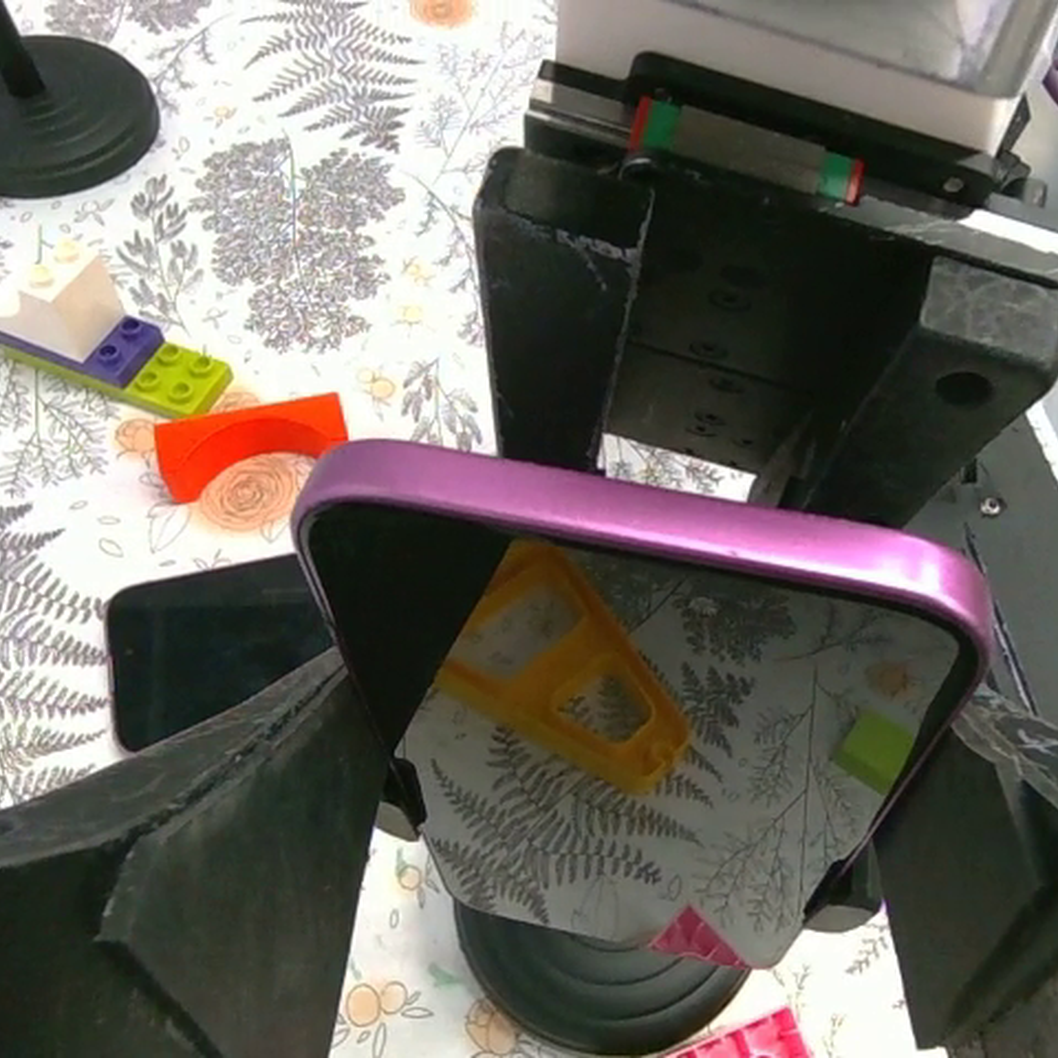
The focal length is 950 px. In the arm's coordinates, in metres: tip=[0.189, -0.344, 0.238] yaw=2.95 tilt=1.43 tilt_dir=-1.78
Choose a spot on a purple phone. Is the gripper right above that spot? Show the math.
Purple phone: at (794, 622)
Where the gripper would land: (580, 922)
Error right in the image ≈ 0.011 m
Error up in the image ≈ -0.020 m (measured in the arm's xy plane; from this camera angle, the point appears above the landing spot)
Image right, in the arm's axes = (cos(yaw), sin(yaw)) = (cos(2.95), sin(2.95)) = (-0.982, 0.190)
Image up, in the arm's axes = (-sin(yaw), cos(yaw)) = (-0.190, -0.982)
Move = error right · image right + error up · image up = 0.011 · (-0.982, 0.190) + (-0.020) · (-0.190, -0.982) = (-0.007, 0.022) m
Target = tip + move = (0.189, -0.344) + (-0.007, 0.022) = (0.182, -0.322) m
Length of the move = √((-0.007)² + 0.022²) = 0.023 m
Lined up (within 0.02 m)? 0.023 ≥ 0.02, so no
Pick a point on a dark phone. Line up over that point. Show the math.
Dark phone: at (217, 629)
Where the gripper would land: (580, 922)
Error right in the image ≈ -0.145 m
Error up in the image ≈ 0.100 m
Image right, in the arm's axes = (cos(yaw), sin(yaw)) = (cos(2.95), sin(2.95)) = (-0.982, 0.190)
Image up, in the arm's axes = (-sin(yaw), cos(yaw)) = (-0.190, -0.982)
Move = error right · image right + error up · image up = -0.145 · (-0.982, 0.190) + 0.100 · (-0.190, -0.982) = (0.123, -0.126) m
Target = tip + move = (0.189, -0.344) + (0.123, -0.126) = (0.312, -0.470) m
Length of the move = √(0.123² + (-0.126)²) = 0.176 m
Already lined up (within 0.02 m)? 0.176 ≥ 0.02, so no
